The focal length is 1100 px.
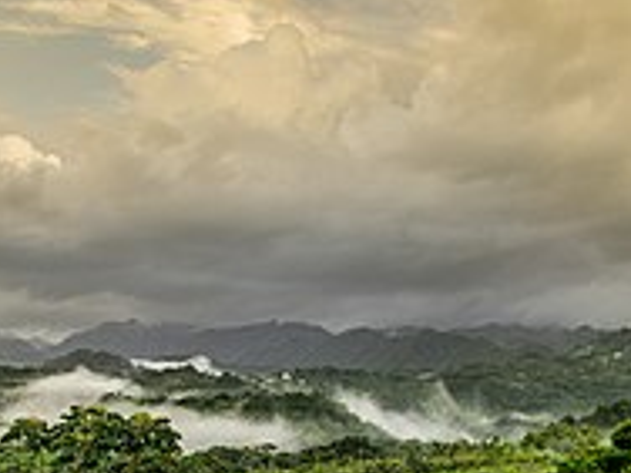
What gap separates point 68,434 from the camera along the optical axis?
29143 millimetres

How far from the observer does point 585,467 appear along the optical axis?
19929 mm

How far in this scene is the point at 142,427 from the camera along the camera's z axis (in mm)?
29795

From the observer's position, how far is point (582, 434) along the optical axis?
822 inches

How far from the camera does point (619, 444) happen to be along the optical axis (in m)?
20.2

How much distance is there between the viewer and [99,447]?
29.8 m
